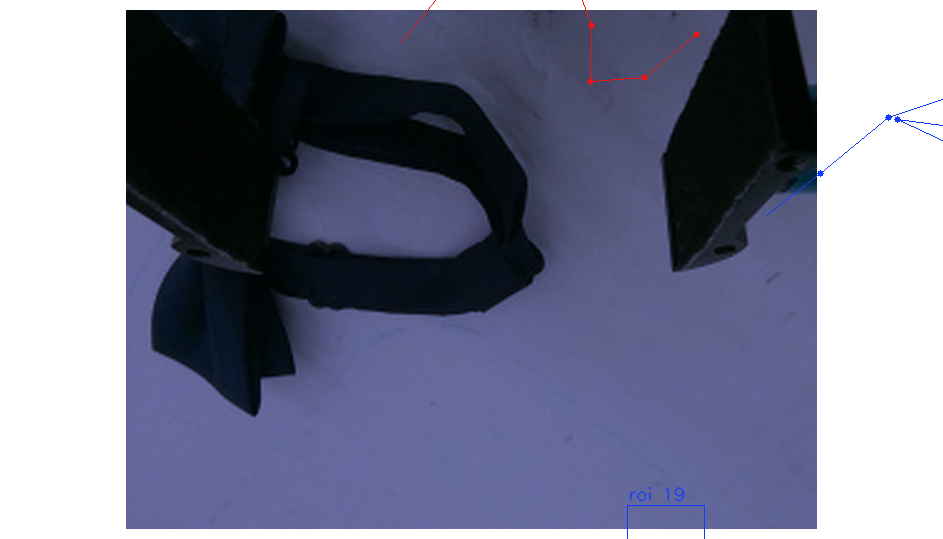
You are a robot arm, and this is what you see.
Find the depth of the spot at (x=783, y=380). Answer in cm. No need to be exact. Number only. 17
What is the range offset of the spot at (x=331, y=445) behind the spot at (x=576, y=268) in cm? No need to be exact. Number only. 5
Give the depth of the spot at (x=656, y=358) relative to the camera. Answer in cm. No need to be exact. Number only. 17
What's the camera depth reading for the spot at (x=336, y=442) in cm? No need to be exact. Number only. 21
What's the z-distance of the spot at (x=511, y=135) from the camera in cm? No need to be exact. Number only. 15
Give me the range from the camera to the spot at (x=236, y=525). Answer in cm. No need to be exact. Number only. 24
